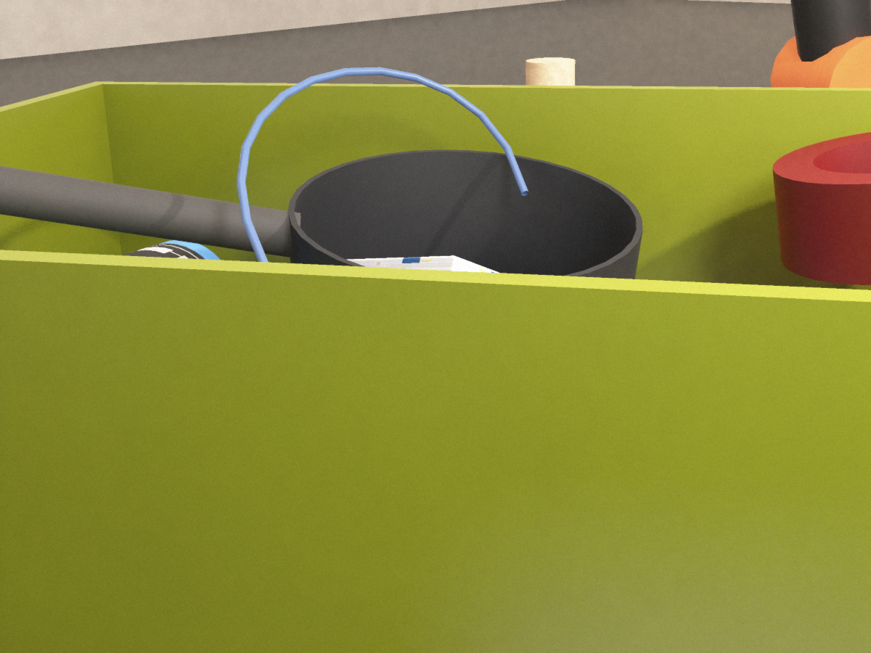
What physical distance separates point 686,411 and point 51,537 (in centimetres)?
21.4

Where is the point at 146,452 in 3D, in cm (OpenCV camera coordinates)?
(-9.1, 4.0, 37.9)

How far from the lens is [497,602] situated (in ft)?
1.199

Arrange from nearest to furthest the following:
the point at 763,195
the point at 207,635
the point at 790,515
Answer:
the point at 790,515, the point at 207,635, the point at 763,195

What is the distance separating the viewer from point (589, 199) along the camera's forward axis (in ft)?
2.053

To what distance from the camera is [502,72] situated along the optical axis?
253.0 centimetres

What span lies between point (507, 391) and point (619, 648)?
87mm

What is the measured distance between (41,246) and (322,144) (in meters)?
0.180

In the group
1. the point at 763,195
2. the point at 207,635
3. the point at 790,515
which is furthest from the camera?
the point at 763,195

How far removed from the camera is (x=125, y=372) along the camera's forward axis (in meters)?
0.371

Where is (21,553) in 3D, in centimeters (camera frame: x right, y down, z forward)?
(-14.0, 7.7, 40.5)

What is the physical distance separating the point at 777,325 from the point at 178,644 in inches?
8.77

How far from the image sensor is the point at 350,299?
34.5 centimetres

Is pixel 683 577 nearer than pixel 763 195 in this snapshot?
Yes

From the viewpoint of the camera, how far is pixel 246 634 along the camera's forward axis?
1.289ft

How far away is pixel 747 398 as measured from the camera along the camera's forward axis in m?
0.326

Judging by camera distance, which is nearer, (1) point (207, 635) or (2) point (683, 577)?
(2) point (683, 577)

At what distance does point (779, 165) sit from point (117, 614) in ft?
1.261

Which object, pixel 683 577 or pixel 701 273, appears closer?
pixel 683 577

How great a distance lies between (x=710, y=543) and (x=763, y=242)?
0.390 meters

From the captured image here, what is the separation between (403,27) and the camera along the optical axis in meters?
3.587

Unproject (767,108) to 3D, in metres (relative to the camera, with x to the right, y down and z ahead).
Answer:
(0.187, -0.123, 0.674)

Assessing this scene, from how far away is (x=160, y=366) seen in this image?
0.368 meters
